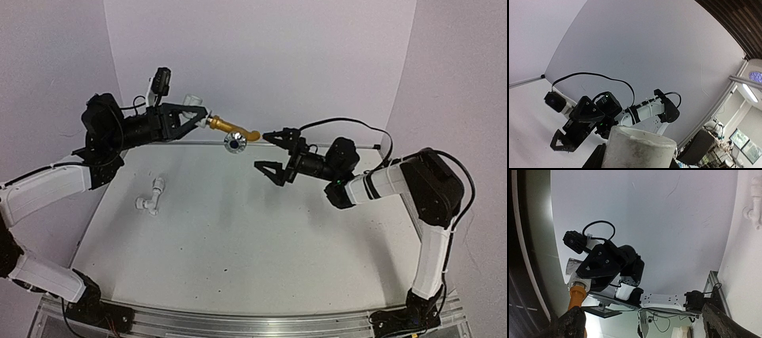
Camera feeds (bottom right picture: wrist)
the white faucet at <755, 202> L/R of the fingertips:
right
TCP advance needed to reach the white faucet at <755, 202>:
275 mm
